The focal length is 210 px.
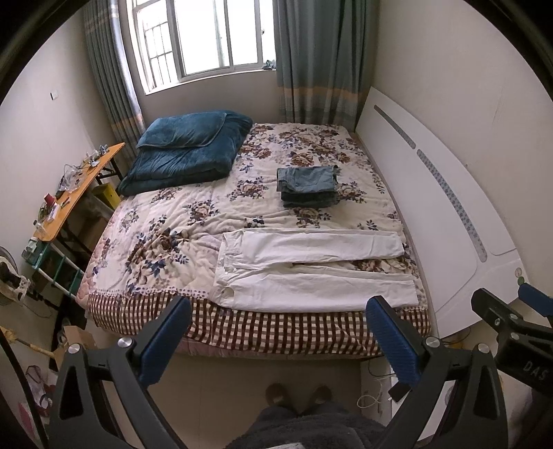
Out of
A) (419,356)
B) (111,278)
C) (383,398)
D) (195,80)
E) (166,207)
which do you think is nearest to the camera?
(419,356)

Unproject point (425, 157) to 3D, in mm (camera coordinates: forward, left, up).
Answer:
(825, -749, 373)

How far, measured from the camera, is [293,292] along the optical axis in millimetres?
758

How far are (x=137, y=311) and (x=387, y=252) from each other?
1.095 m

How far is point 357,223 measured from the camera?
96.0 centimetres

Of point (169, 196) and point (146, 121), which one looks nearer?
point (169, 196)

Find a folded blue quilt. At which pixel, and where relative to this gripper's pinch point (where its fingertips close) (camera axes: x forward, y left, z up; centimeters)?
[187,152], offset (106.8, 55.1, 53.4)

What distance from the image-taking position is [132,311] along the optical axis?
0.713 meters

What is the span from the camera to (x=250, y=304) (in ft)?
2.364

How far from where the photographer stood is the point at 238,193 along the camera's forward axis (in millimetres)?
1108

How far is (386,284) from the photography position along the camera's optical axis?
75.9 centimetres

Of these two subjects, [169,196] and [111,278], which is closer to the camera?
[111,278]

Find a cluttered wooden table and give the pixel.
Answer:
(76,193)

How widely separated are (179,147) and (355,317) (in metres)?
1.350

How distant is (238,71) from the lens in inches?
57.46

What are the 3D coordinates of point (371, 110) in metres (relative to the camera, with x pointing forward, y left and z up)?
(1.363, -0.757, 0.957)

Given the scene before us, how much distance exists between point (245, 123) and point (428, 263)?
150.5cm

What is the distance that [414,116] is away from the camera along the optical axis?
2.997ft

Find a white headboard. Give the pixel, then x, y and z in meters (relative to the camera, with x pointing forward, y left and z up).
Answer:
(432, 193), at (0.788, -0.729, 0.178)

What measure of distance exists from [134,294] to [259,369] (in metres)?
0.711
